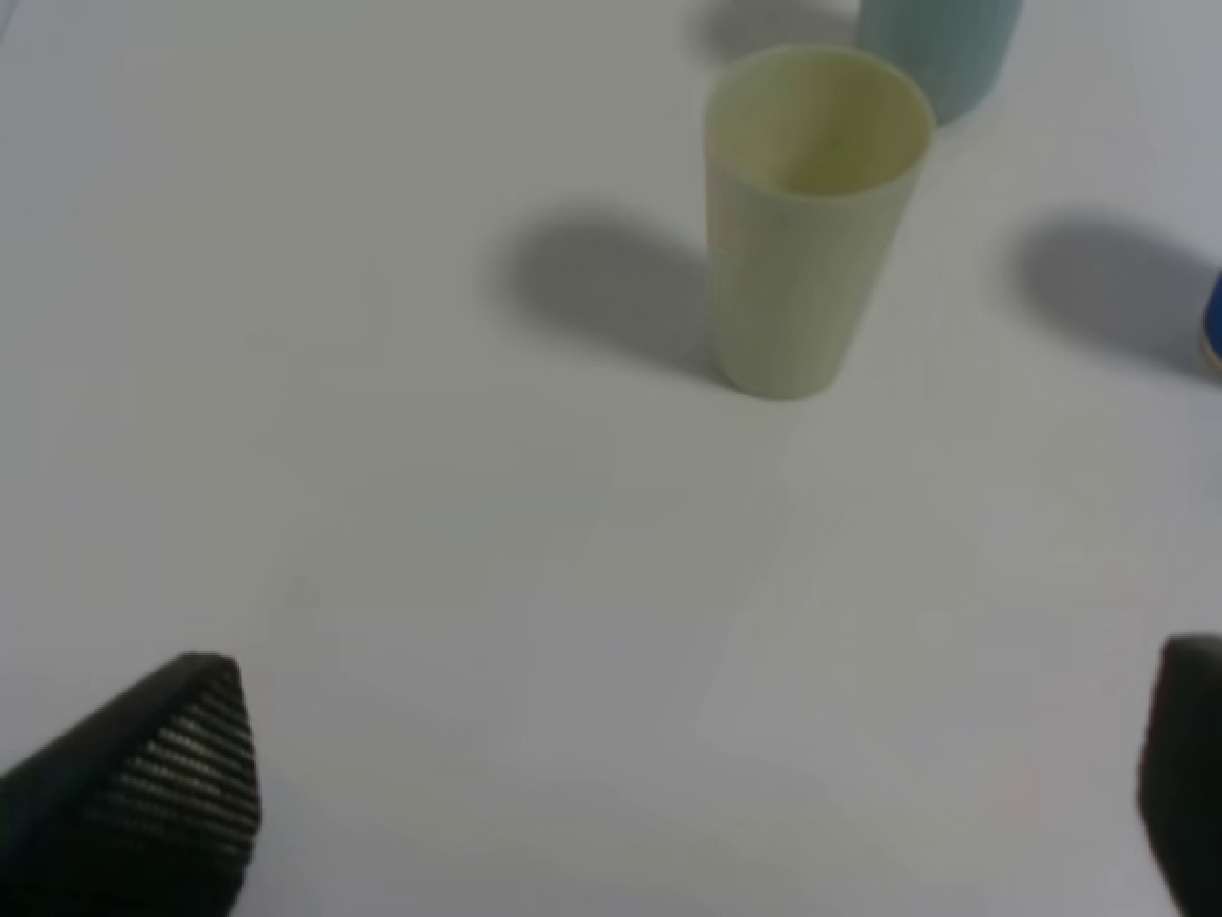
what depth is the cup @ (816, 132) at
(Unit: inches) The cup @ (816, 132) sits about 13.0 inches away.
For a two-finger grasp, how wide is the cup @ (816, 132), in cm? 5.2 centimetres, roughly.
